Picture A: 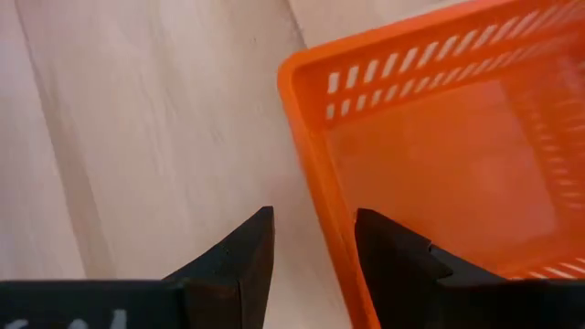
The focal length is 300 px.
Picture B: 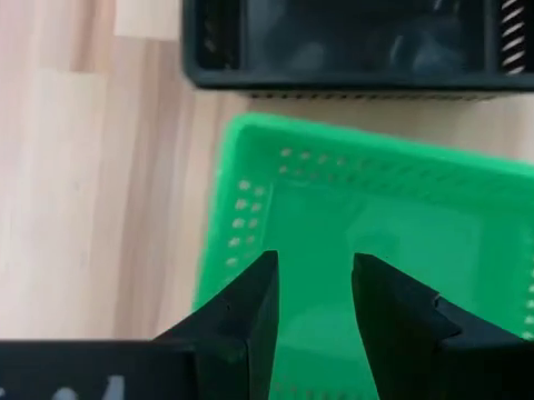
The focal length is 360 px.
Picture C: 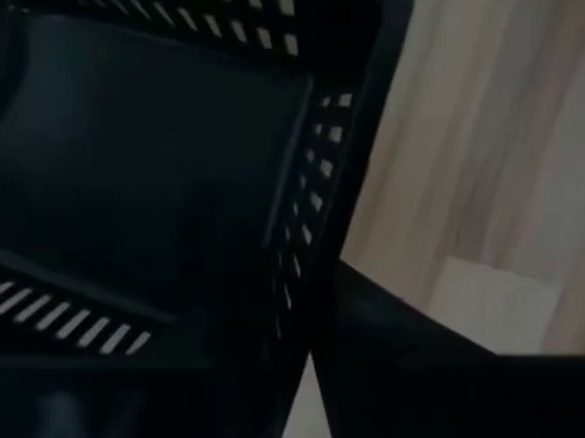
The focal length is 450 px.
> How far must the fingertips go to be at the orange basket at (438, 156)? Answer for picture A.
Measured at the fingertips, my distance to the orange basket at (438, 156) is 74 mm.
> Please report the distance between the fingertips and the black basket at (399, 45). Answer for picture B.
Measured from the fingertips, the black basket at (399, 45) is 160 mm away.
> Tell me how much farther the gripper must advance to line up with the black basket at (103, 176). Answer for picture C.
Along where the gripper points, the separation between its tips and the black basket at (103, 176) is 68 mm.
